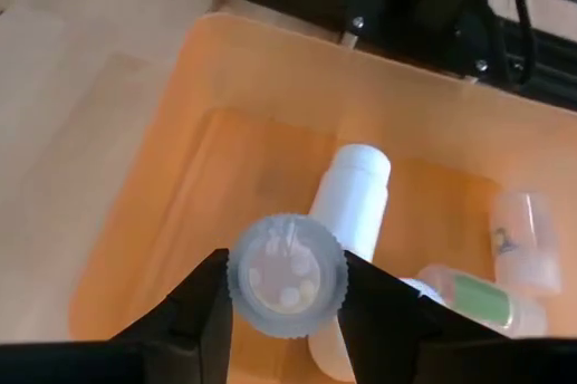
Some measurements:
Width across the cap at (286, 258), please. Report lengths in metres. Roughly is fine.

Around 0.03 metres, I'd say.

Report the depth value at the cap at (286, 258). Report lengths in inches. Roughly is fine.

3 inches from the camera.

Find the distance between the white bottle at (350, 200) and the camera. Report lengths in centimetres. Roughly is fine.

It's roughly 19 centimetres from the lens.

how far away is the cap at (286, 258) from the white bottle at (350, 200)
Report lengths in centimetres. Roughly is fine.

About 11 centimetres apart.

